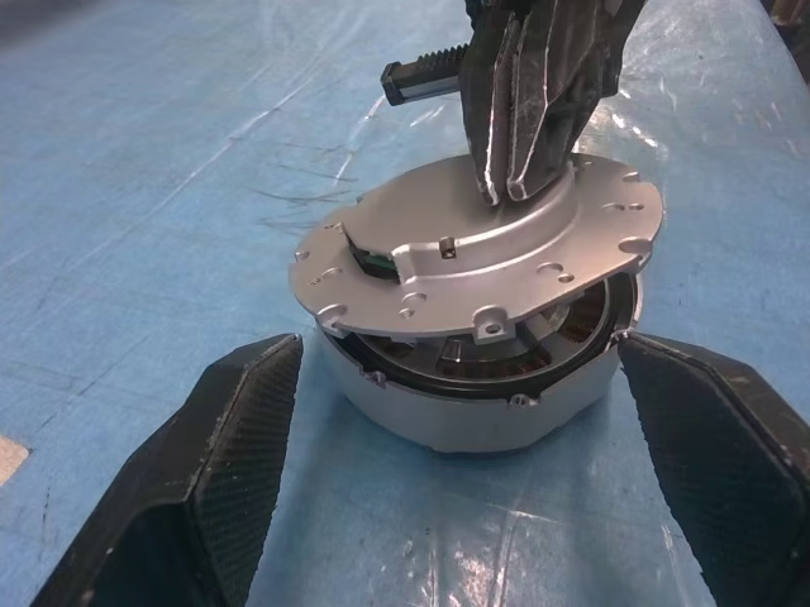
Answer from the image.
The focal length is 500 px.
The true width of the round grey metal motor housing seen at (468, 316) is 89 millimeters.
The camera is separated from the round grey metal motor housing seen at (468, 316) by 99 millimeters.
